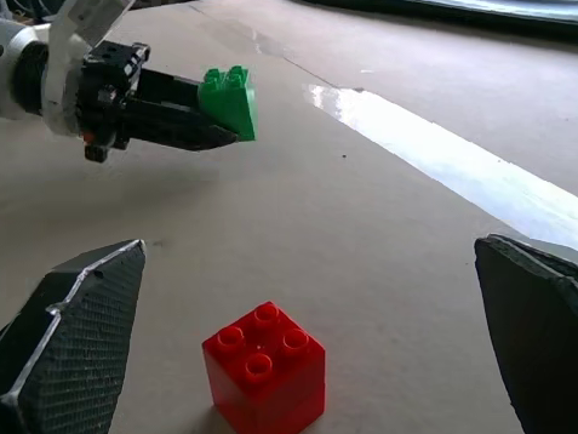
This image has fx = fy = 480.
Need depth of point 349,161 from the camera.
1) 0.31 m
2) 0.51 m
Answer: 1
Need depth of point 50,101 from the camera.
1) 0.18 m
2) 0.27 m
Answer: 2
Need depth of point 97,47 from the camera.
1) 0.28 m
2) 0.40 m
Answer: 1
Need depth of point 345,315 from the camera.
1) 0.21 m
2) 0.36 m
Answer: 1
